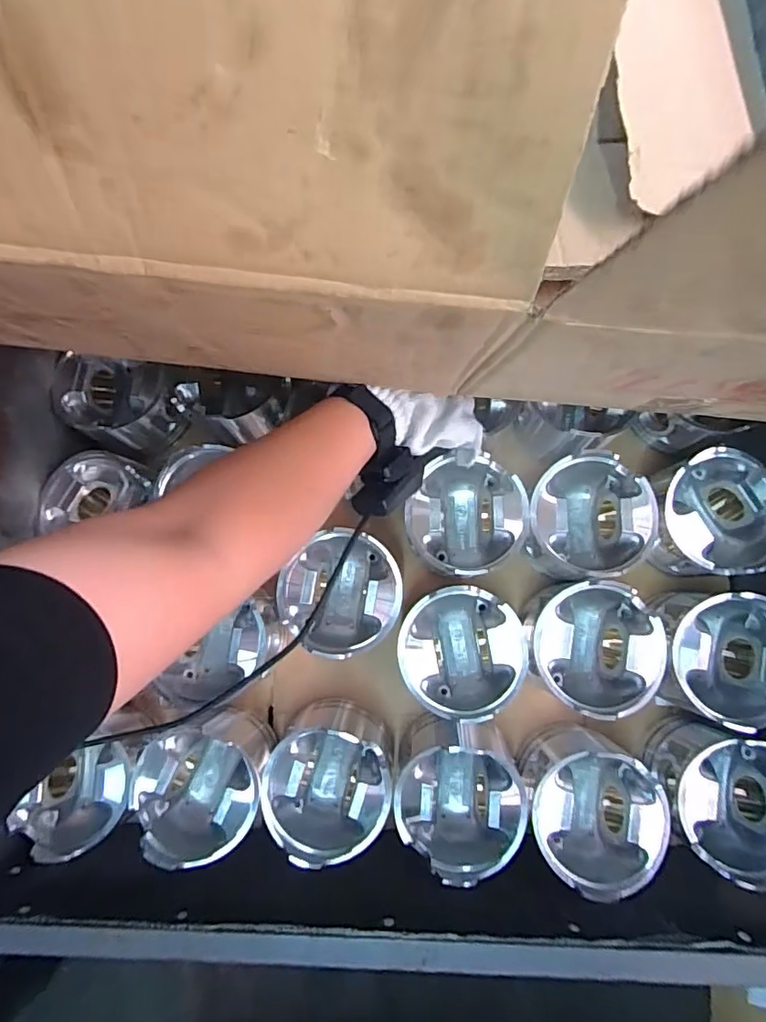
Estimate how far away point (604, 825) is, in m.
0.438
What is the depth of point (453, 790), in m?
0.443
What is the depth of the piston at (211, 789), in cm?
49.5
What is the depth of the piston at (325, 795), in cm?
49.6
